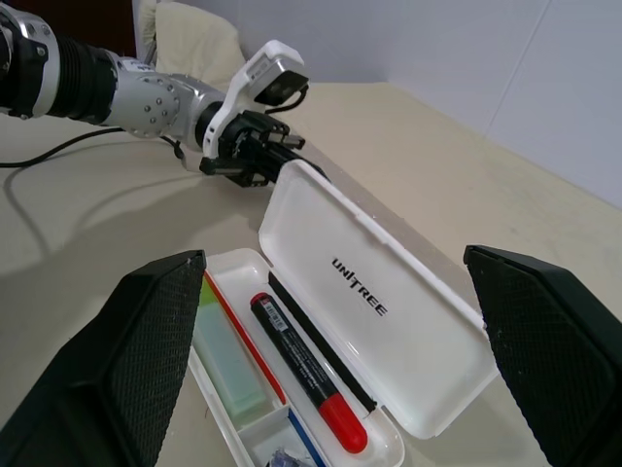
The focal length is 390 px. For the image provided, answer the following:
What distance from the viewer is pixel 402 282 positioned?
251mm

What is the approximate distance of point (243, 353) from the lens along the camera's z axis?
26.3 cm

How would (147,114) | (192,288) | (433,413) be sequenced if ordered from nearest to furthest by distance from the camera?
(192,288)
(433,413)
(147,114)

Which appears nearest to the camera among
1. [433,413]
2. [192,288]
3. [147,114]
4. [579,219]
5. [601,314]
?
[601,314]

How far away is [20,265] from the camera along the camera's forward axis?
0.982 feet

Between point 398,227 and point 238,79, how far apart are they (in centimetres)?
24.4

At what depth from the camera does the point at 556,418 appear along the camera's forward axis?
6.7 cm

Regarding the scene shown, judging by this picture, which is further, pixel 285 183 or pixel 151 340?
pixel 285 183

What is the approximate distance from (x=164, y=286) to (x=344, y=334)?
22.9cm

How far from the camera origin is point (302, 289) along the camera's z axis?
31.5cm

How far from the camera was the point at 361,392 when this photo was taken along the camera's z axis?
0.264 m

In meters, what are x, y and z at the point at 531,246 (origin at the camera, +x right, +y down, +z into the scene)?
(0.279, 0.016, 0.469)

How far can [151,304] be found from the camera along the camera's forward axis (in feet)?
0.229

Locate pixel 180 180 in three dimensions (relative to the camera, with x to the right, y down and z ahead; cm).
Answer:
(-13.9, -6.0, 42.8)

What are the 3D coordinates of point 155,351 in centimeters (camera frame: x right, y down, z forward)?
(-2.8, 2.2, 7.1)

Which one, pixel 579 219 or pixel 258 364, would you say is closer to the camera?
pixel 258 364

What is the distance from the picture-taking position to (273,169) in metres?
0.347

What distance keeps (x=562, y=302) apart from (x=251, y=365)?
22.0 cm

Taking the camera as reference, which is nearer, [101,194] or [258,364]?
[258,364]

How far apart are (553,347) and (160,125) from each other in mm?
345

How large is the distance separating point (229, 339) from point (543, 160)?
0.673 m

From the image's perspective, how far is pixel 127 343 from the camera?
0.202 feet

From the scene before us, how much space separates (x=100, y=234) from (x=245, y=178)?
139mm
